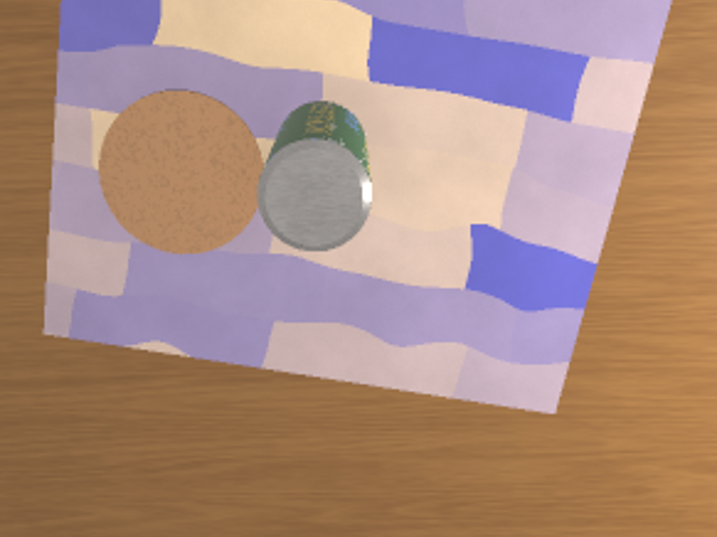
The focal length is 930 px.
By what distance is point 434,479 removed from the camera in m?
0.628

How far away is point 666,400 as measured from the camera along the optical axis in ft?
2.006

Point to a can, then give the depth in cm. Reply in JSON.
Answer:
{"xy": [316, 178], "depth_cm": 42.8}

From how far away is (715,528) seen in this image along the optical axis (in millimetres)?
641

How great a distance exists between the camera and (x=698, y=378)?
60.7 centimetres

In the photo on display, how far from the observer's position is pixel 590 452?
24.50 inches

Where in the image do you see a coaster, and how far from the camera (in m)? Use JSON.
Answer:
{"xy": [181, 171], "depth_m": 0.558}

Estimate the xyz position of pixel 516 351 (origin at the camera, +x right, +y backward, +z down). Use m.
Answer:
(0.101, -0.599, 0.053)

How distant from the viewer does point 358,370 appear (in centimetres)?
60.2

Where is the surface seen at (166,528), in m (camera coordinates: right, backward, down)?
(-0.134, -0.638, 0.181)

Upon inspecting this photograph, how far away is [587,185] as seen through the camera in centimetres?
56.7

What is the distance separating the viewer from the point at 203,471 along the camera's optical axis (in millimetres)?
624
